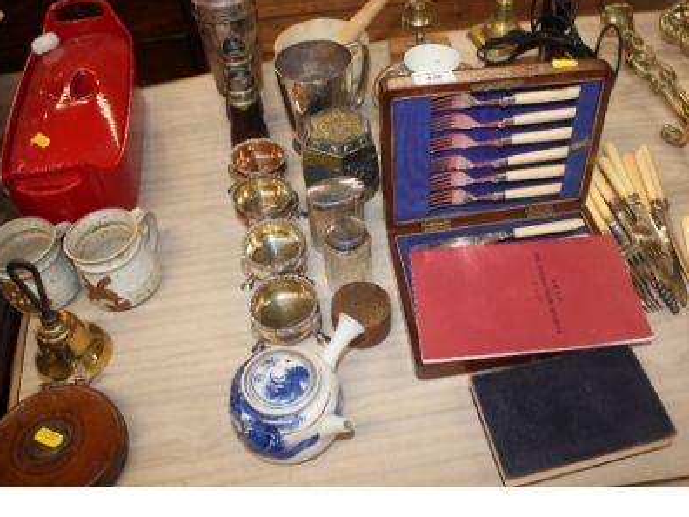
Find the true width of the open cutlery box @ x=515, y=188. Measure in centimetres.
Maybe 28.3cm.
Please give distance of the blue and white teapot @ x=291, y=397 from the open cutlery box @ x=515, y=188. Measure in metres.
Close to 0.386m.
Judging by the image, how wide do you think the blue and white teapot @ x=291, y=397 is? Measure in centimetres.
15.8cm, roughly.
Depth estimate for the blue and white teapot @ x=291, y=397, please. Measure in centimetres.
That's 87.8cm.
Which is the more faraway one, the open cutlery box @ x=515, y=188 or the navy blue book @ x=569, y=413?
The open cutlery box, it's more distant.
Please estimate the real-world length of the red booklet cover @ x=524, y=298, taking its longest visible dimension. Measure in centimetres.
My estimate is 24.1cm.
